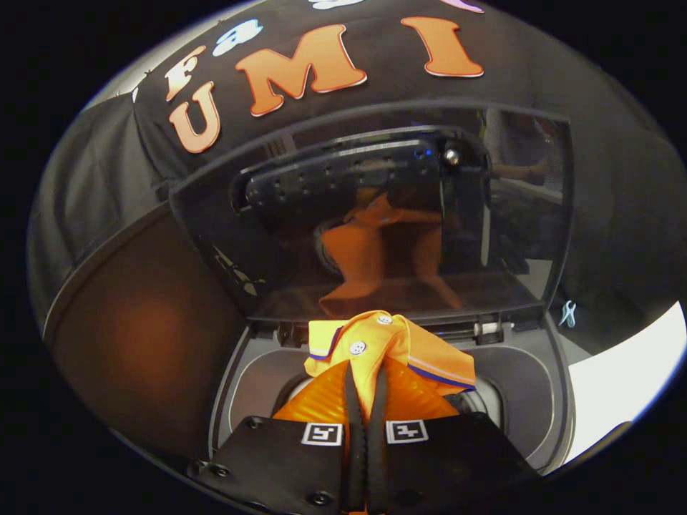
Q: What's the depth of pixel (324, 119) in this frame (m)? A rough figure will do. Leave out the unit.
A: 0.54
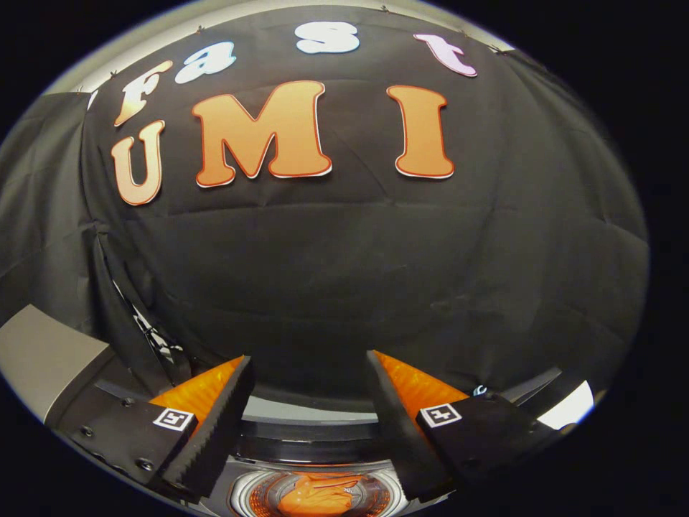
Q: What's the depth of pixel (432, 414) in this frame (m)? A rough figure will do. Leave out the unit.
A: 0.07
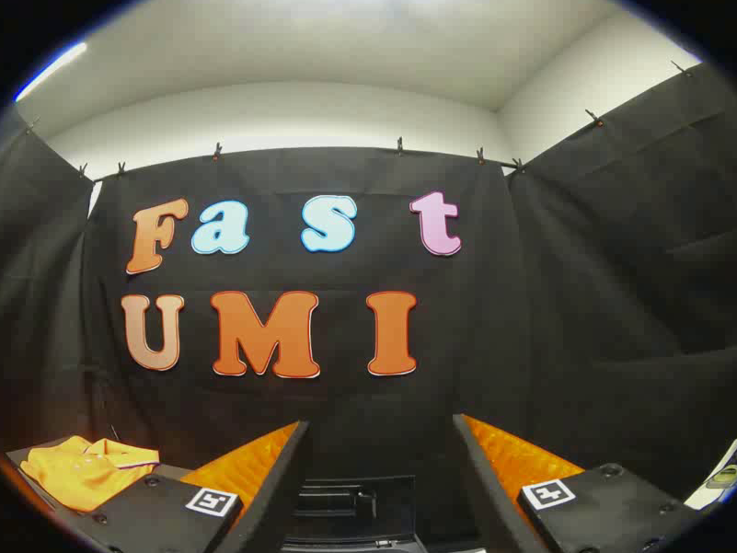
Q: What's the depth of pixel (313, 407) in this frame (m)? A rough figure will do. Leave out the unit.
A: 0.87
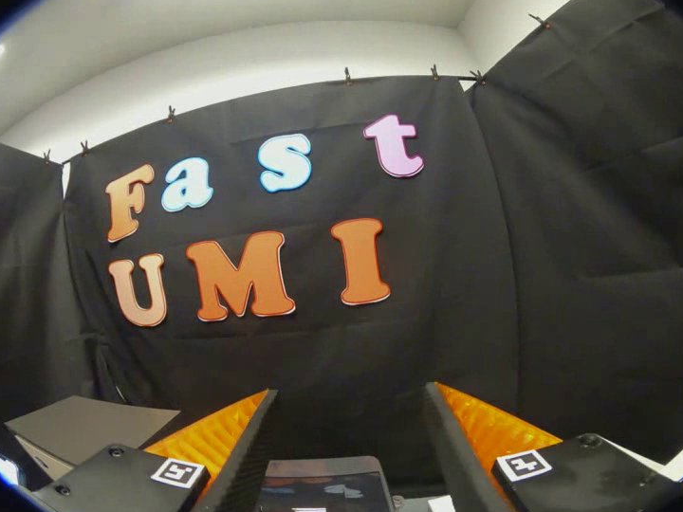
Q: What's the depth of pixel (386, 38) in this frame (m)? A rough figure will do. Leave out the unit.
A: 1.84
